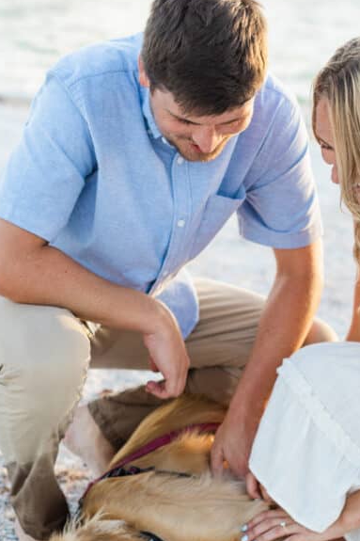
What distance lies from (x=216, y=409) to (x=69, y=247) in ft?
2.73

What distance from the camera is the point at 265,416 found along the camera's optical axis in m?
2.49

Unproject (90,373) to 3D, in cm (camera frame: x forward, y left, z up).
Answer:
(398, 39, -45)

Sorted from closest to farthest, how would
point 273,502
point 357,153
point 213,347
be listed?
point 357,153, point 273,502, point 213,347

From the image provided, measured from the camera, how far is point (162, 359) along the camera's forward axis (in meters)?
2.53

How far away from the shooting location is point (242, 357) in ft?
10.4

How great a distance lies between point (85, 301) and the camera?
8.21 feet

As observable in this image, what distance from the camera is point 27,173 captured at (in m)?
2.39

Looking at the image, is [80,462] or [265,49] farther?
[80,462]

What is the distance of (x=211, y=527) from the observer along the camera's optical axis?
2.55 meters

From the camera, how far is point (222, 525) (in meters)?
2.54

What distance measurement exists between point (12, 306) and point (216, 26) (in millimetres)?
949

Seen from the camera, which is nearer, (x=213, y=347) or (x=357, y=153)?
(x=357, y=153)

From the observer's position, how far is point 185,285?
121 inches

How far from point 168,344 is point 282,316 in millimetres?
444

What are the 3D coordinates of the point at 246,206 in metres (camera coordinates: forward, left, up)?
(2.87, -0.21, 0.20)

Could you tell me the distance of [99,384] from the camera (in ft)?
12.8

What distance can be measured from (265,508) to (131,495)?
403mm

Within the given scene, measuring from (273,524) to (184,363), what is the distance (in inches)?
20.3

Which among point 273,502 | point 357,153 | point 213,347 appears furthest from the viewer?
point 213,347

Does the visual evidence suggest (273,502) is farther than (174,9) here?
Yes

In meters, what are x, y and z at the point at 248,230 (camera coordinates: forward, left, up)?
(2.88, -0.22, 0.12)

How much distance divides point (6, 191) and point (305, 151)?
36.1 inches
